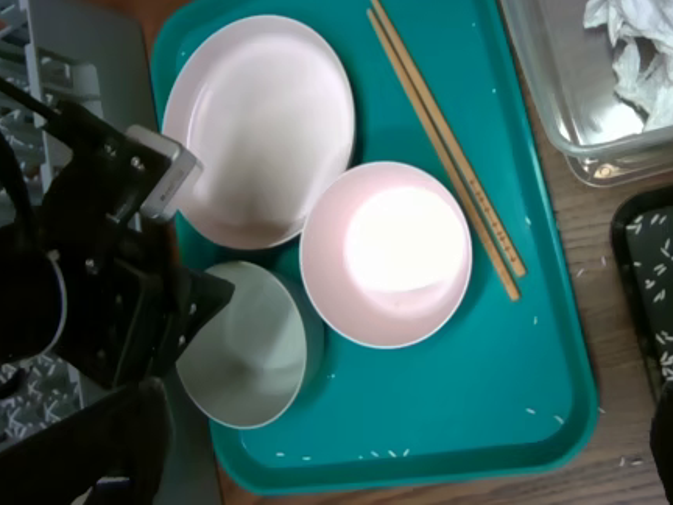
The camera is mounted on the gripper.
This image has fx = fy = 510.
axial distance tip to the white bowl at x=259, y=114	346 mm.
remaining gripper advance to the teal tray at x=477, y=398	195 mm.
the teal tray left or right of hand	Right.
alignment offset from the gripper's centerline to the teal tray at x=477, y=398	Right by 46 mm / down by 183 mm.
